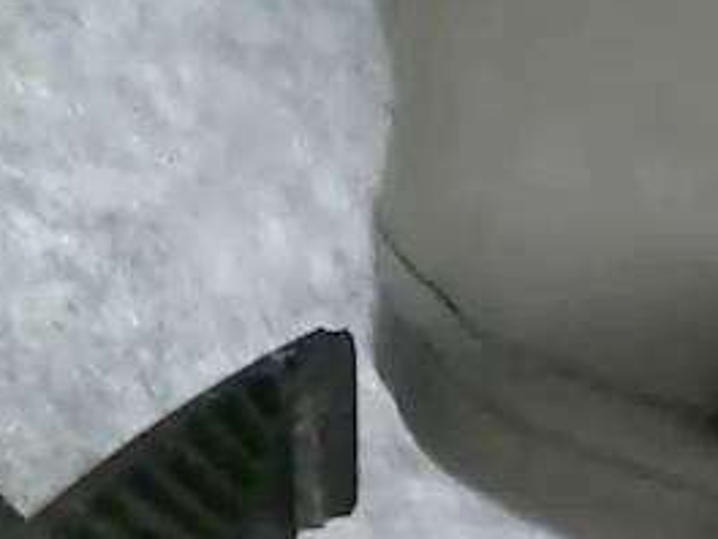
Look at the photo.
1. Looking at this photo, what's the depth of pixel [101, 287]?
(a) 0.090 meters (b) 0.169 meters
(b)
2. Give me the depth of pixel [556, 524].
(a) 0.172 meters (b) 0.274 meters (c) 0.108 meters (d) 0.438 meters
(a)
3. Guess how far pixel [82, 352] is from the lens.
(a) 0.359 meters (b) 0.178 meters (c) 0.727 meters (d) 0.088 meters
(b)
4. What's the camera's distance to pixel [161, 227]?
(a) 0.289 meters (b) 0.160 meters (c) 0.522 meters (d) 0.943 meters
(b)
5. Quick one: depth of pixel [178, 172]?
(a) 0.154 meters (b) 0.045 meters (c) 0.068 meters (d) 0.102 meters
(a)
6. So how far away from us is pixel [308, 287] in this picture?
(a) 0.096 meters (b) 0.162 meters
(b)
